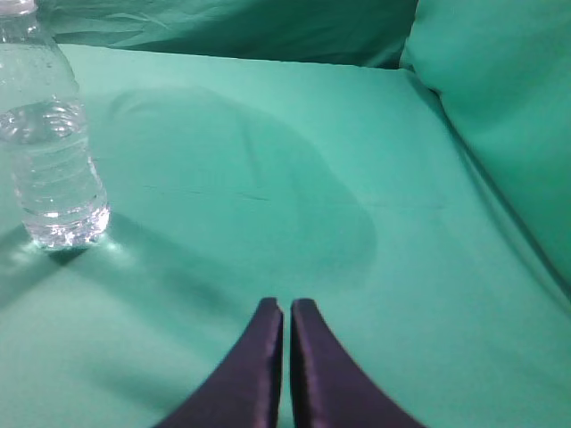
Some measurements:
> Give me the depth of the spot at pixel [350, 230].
about 36.0 centimetres
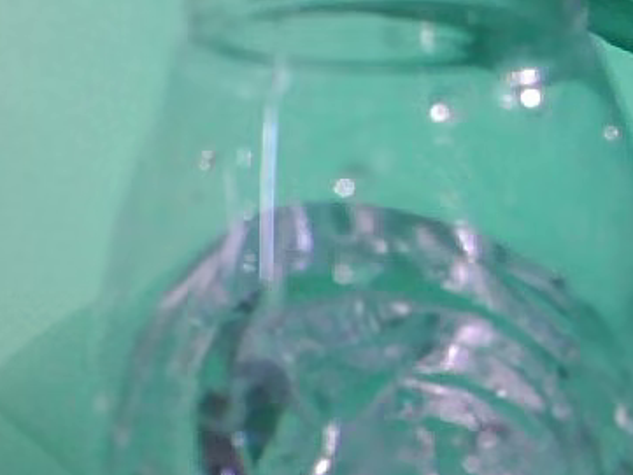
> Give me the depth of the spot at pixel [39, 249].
about 30.5 centimetres
